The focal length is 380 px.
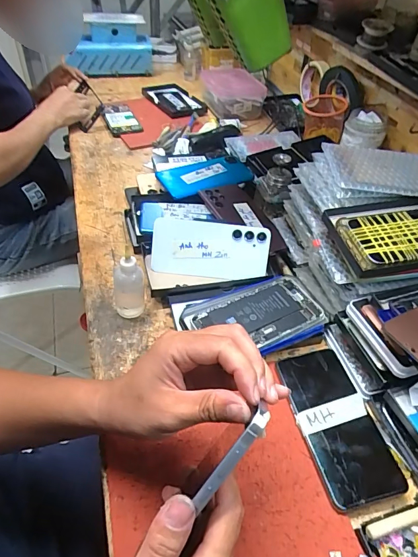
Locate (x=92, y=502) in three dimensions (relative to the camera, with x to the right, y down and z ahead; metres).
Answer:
(-0.154, 0.298, 0.508)

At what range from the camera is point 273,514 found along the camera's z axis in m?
0.341

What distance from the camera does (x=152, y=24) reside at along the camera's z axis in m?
1.386

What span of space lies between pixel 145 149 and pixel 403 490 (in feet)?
2.287

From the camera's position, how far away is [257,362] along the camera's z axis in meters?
0.284

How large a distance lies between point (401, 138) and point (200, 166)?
0.358m

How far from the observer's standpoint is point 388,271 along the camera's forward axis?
1.354ft

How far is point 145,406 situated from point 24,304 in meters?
1.122

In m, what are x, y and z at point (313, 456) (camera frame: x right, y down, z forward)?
(0.103, 0.175, 0.376)

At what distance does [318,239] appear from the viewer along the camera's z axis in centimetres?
47.2

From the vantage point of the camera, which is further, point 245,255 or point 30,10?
point 30,10

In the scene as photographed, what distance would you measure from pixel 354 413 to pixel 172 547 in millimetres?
244

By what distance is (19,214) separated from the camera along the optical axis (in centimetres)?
80.2

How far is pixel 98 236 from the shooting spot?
592 mm

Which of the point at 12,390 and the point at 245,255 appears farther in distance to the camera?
the point at 245,255

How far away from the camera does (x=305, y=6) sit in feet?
2.510

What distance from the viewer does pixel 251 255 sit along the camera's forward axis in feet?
1.728

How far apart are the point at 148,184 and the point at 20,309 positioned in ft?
2.743

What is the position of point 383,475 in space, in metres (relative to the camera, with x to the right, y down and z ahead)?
(0.162, 0.183, 0.355)

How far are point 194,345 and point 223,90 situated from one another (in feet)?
2.694

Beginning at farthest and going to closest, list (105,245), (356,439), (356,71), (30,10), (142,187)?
1. (30,10)
2. (356,71)
3. (142,187)
4. (105,245)
5. (356,439)

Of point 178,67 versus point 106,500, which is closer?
point 106,500

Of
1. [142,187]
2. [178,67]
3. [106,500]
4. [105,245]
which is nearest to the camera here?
[106,500]
